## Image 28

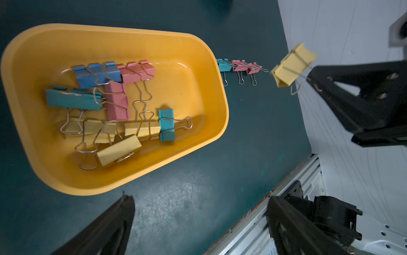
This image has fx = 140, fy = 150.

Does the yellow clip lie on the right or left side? Right
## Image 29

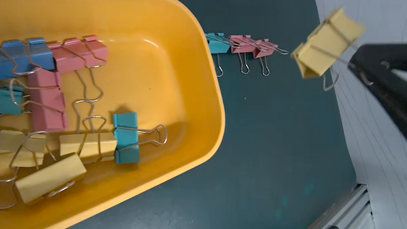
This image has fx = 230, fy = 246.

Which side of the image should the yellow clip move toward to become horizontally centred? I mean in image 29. Left
